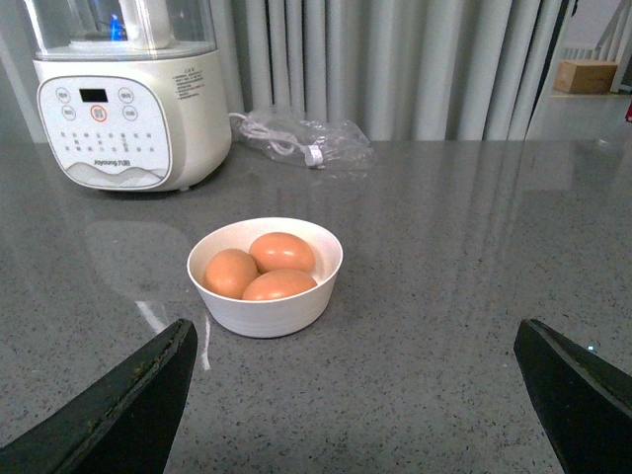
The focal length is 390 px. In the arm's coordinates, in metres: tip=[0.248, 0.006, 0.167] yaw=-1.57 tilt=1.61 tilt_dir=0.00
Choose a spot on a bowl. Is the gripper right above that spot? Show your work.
Bowl: pixel (262, 316)
Where the gripper would land: below the picture
Gap right in the picture ≈ -0.048 m
Gap up in the picture ≈ 0.130 m
Picture right, in the arm's axes = (cos(yaw), sin(yaw)) = (cos(-1.57), sin(-1.57)) = (0.001, -1.000)
Picture up, in the arm's axes = (-sin(yaw), cos(yaw)) = (1.000, 0.001)
Move = gap right * picture right + gap up * picture up = -0.048 * (0.001, -1.000) + 0.130 * (1.000, 0.001) = (0.130, 0.048) m
Goal = tip + move = (0.248, 0.006) + (0.130, 0.048) = (0.378, 0.054) m
Length of the move = sqrt(0.130^2 + 0.048^2) = 0.139 m
Lined up (within 0.02 m)? 0.139 >= 0.02, so no
